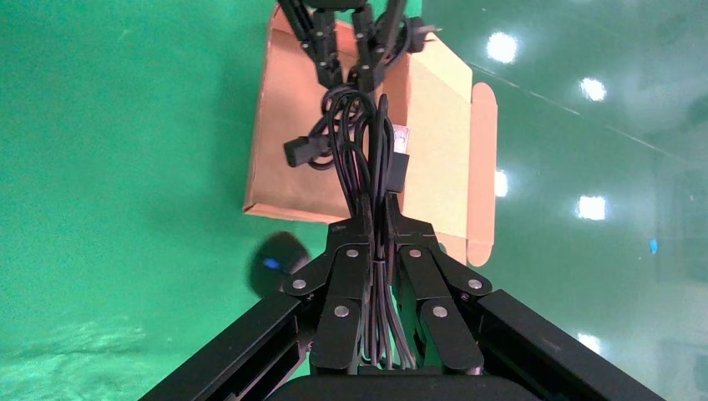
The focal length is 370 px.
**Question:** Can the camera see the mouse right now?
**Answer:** Yes.

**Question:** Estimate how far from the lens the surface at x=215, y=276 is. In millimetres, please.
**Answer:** 374 millimeters.

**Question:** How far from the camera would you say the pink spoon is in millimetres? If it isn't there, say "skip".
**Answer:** skip

